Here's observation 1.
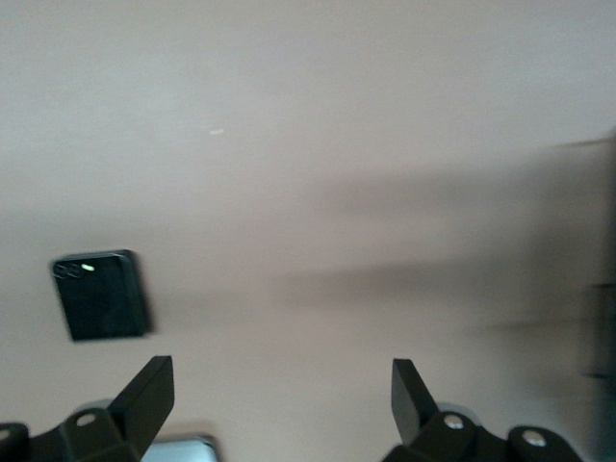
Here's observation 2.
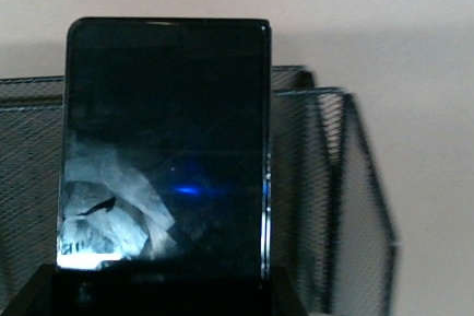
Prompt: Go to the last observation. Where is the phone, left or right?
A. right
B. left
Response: B

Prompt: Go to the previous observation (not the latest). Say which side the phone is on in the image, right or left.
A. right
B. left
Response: B

